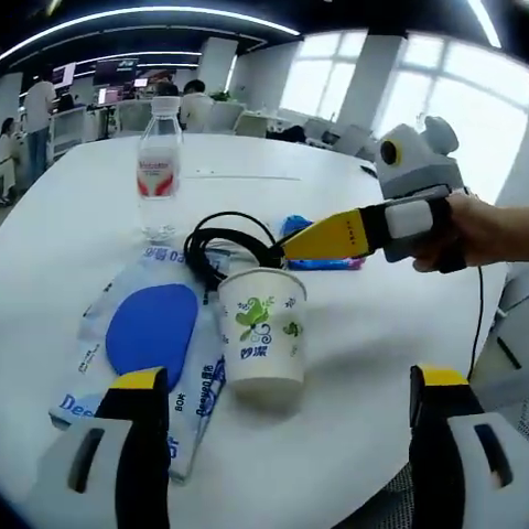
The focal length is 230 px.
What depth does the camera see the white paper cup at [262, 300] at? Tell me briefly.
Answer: Relative to the camera, the white paper cup at [262, 300] sits at a depth of 15.9cm.
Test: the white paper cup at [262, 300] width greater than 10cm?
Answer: no
